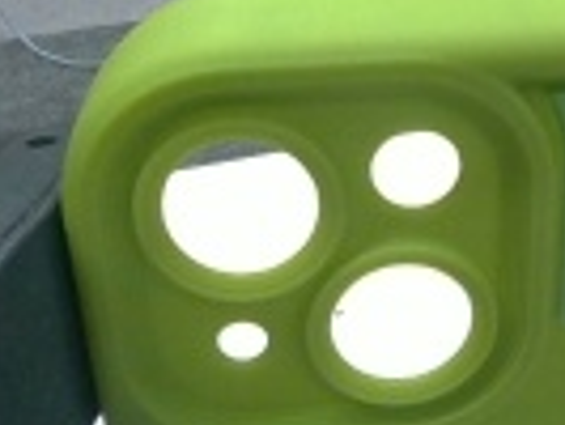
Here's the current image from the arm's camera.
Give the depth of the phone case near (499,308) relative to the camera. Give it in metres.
approx. 0.078 metres
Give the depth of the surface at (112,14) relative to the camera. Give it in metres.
approx. 1.644 metres
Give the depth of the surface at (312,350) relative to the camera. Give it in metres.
approx. 0.080 metres
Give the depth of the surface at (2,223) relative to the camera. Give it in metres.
approx. 0.078 metres
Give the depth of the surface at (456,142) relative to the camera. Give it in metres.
approx. 0.072 metres
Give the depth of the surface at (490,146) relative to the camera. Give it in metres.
approx. 0.072 metres
